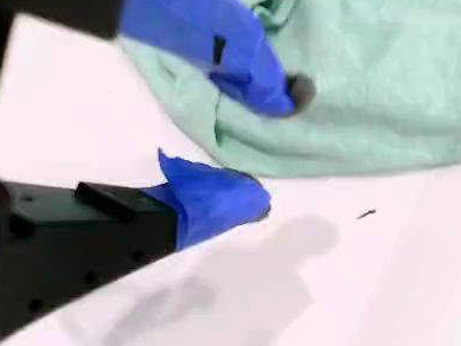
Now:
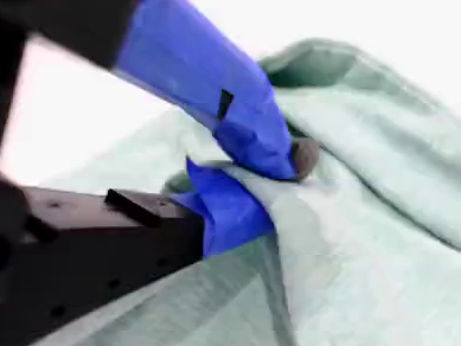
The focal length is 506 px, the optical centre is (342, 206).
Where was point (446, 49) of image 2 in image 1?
out of view
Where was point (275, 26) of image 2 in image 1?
out of view
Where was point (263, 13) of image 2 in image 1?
out of view
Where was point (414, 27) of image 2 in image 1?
out of view
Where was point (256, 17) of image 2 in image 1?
out of view
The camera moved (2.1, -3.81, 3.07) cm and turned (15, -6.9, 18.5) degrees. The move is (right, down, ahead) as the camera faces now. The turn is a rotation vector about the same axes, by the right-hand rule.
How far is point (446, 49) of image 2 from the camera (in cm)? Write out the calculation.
Match in image 1: out of view, so can't triangulate
Depth by eye ≈ 18.5 cm
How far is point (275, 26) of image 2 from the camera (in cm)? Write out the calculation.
Match in image 1: out of view, so can't triangulate
Depth by eye ≈ 22.4 cm
